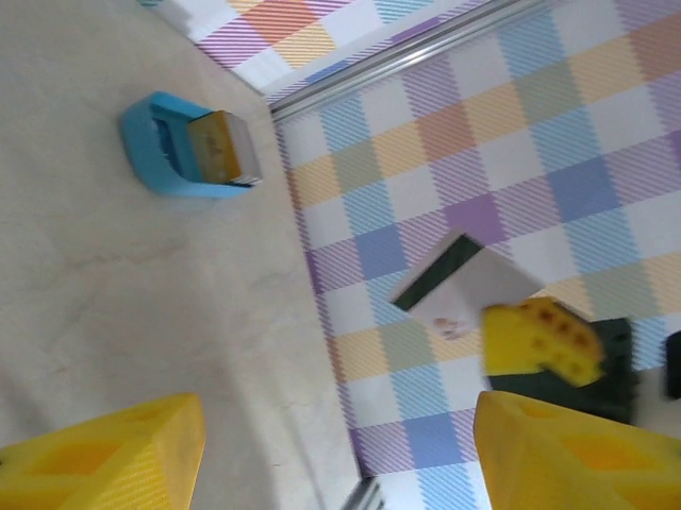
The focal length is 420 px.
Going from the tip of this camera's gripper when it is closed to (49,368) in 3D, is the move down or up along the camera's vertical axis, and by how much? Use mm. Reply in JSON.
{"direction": "down", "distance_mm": 44}

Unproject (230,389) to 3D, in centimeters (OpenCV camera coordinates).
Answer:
(-11.6, 14.8, 46.5)

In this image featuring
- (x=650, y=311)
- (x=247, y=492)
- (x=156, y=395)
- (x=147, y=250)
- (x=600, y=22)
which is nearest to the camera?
(x=156, y=395)

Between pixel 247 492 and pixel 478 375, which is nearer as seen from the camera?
pixel 247 492

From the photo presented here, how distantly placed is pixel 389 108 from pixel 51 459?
2.709 feet

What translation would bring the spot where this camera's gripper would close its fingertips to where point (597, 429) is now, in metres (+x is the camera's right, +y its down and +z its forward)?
(0.044, -0.006, -0.022)

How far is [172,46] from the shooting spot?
0.568m

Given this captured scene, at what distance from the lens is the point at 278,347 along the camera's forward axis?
0.587m

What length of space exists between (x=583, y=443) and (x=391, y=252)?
727 mm

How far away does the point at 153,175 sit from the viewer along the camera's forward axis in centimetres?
42.1

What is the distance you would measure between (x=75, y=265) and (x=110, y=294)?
1.50 inches

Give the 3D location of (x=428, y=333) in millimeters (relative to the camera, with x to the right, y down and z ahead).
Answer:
(170, 139, 759)

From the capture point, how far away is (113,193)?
0.391 meters

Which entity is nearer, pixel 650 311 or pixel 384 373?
pixel 650 311

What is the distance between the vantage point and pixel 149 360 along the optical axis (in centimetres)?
37.4

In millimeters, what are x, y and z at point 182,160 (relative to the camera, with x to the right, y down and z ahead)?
(-182, -115, 500)

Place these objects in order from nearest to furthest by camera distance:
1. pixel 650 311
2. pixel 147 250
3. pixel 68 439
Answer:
1. pixel 68 439
2. pixel 147 250
3. pixel 650 311

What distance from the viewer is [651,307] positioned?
64.2 cm

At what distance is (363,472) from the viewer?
2.555 feet

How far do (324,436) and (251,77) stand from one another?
628mm

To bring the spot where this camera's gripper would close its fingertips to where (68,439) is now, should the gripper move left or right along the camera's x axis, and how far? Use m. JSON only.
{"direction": "left", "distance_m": 0.046}

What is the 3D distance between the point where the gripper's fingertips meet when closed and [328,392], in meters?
0.630

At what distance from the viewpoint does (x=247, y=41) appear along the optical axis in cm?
66.4

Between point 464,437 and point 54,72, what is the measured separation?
2.514 feet

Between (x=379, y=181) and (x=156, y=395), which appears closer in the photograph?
(x=156, y=395)

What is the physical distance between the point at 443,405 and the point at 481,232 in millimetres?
316

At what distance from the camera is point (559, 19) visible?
0.710 metres
